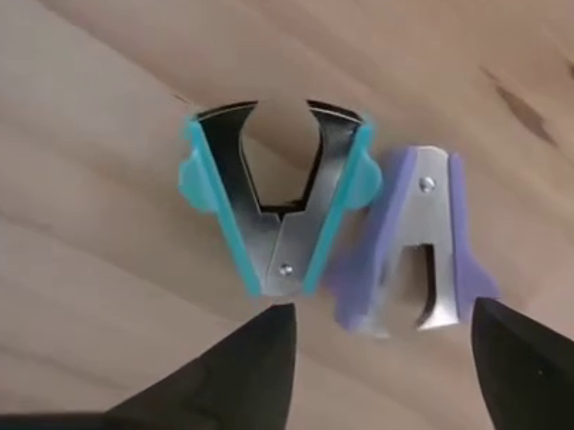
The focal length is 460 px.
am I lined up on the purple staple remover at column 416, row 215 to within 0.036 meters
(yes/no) Yes.
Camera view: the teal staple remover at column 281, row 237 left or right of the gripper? Left.
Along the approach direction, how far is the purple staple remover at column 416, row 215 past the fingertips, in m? 0.030 meters.
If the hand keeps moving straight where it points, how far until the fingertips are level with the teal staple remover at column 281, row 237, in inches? 0.8 inches.
